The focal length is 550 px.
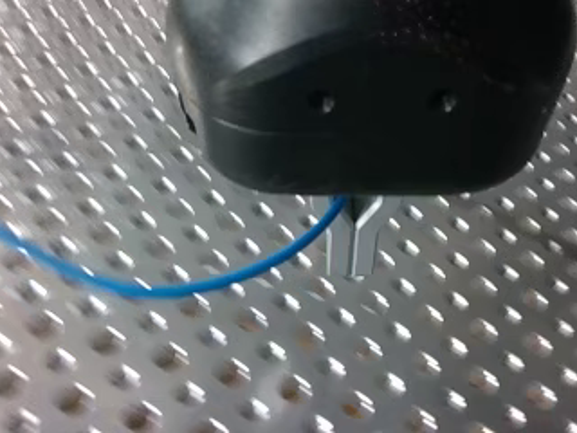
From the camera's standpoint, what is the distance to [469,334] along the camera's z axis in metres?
0.190

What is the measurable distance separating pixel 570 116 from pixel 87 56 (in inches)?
9.82

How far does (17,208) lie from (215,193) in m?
0.071

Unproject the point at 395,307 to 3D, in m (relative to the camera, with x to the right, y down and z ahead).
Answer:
(0.038, 0.033, 0.194)

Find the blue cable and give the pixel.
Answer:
(146, 289)

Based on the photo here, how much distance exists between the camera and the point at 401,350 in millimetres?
182

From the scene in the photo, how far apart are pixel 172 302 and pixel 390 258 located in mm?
83

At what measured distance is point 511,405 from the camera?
17.4 cm

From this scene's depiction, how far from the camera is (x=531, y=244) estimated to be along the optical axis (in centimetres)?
22.3

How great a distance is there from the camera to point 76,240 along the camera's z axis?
7.69 inches

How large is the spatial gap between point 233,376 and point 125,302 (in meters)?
0.044

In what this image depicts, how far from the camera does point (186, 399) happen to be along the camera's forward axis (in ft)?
0.533

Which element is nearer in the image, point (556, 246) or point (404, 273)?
point (404, 273)

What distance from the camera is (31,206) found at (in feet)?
0.666

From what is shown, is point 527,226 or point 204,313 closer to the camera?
point 204,313

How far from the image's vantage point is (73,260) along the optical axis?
0.622 ft

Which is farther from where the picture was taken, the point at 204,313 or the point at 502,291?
the point at 502,291

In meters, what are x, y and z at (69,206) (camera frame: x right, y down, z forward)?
(-0.080, -0.004, 0.205)
